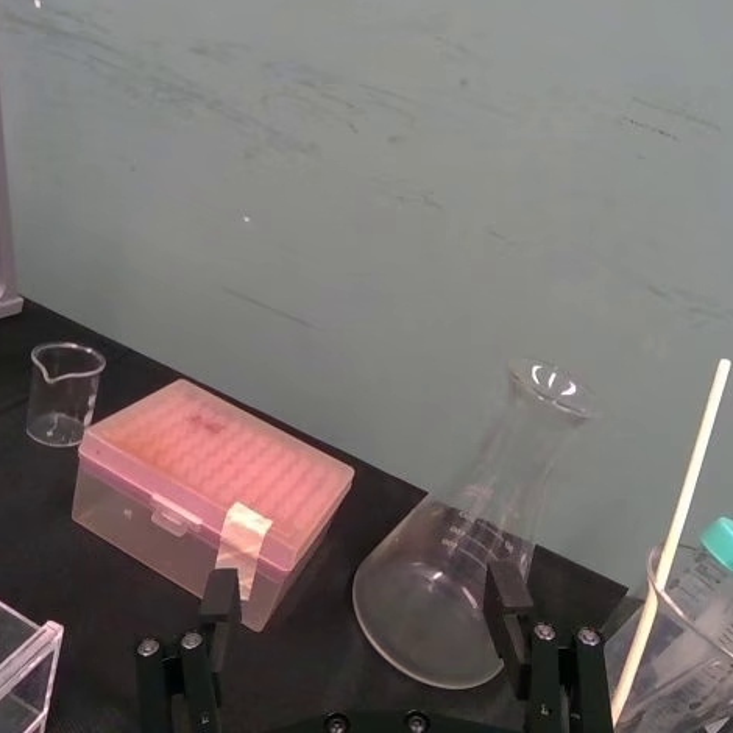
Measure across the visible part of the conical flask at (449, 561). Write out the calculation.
Real size ≈ 15.6 cm
Endpoints: (409, 674), (522, 361)
Size in pixels = √((522 − 409)² + (674 − 361)²) = 333 px
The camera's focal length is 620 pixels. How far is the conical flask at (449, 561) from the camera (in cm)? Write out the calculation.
Distance from the camera = focal length × real size / size in pixels = 620 × 15.6 / 333 = 29.0 cm
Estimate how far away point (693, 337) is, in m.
0.58
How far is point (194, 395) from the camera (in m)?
0.34
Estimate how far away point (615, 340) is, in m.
0.61
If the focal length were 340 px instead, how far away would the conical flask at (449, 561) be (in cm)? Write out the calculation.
Distance from the camera = focal length × real size / size in pixels = 340 × 15.6 / 333 = 15.9 cm
